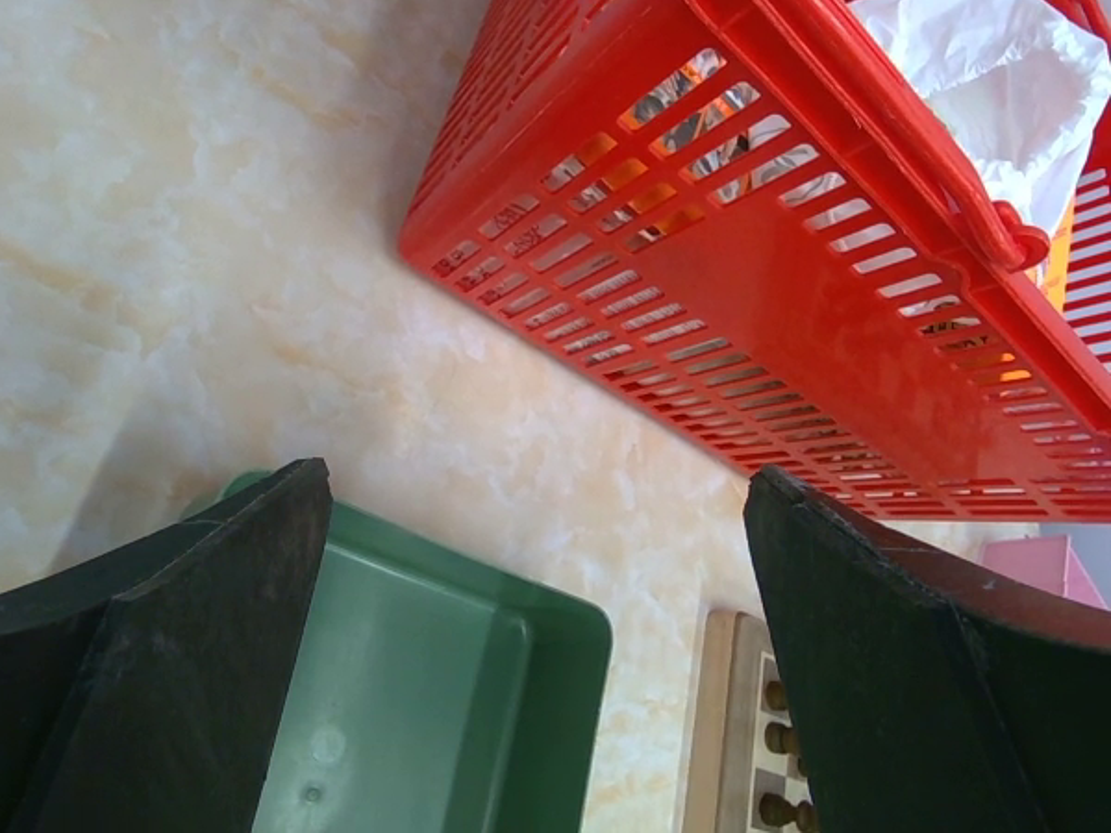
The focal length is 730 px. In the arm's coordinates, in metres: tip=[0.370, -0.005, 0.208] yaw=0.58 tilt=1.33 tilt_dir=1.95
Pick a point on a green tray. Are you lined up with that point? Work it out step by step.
Green tray: at (441, 708)
Going straight down, the gripper lands at: (241, 577)
Error right in the picture: about 0.097 m
Error up in the picture: about -0.049 m
Picture right, in the arm's axes = (cos(yaw), sin(yaw)) = (cos(0.58), sin(0.58)) = (0.836, 0.548)
Picture up, in the arm's axes = (-sin(yaw), cos(yaw)) = (-0.548, 0.836)
Move = error right * picture right + error up * picture up = 0.097 * (0.836, 0.548) + (-0.049) * (-0.548, 0.836) = (0.108, 0.012) m
New position = tip + move = (0.370, -0.005) + (0.108, 0.012) = (0.478, 0.007) m
Distance to move = sqrt(0.108^2 + 0.012^2) = 0.109 m
Lined up (within 0.02 m)? 0.109 >= 0.02, so no
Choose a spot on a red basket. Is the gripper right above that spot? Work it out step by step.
Red basket: at (771, 332)
Going straight down, the gripper lands at: (241, 577)
Error right in the picture: about 0.174 m
Error up in the picture: about 0.109 m
Picture right, in the arm's axes = (cos(yaw), sin(yaw)) = (cos(0.58), sin(0.58)) = (0.836, 0.548)
Picture up, in the arm's axes = (-sin(yaw), cos(yaw)) = (-0.548, 0.836)
Move = error right * picture right + error up * picture up = 0.174 * (0.836, 0.548) + 0.109 * (-0.548, 0.836) = (0.086, 0.186) m
New position = tip + move = (0.370, -0.005) + (0.086, 0.186) = (0.456, 0.181) m
Distance to move = sqrt(0.086^2 + 0.186^2) = 0.205 m
Lined up (within 0.02 m)? 0.205 >= 0.02, so no
